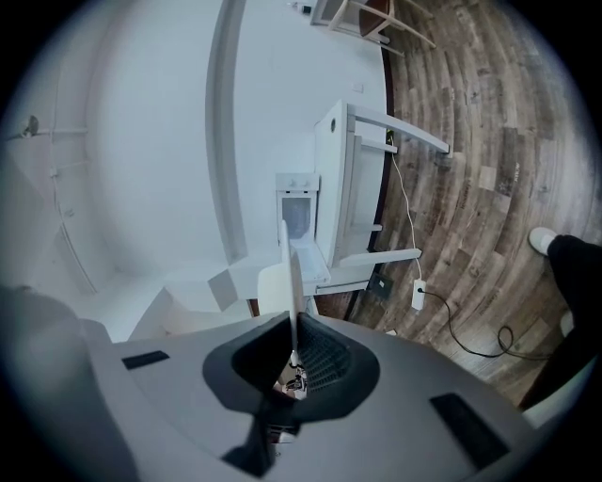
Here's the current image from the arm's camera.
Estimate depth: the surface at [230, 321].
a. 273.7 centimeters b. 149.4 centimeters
b. 149.4 centimeters
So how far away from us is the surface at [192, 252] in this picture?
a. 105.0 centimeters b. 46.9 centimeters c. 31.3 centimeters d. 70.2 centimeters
a. 105.0 centimeters
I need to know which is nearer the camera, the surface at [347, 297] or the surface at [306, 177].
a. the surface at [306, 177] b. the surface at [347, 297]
a. the surface at [306, 177]
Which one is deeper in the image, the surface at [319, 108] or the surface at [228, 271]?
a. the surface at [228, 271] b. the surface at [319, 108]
a. the surface at [228, 271]
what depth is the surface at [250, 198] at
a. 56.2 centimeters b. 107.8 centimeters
b. 107.8 centimeters
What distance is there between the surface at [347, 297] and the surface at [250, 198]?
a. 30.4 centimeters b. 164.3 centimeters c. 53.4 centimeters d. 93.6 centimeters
b. 164.3 centimeters
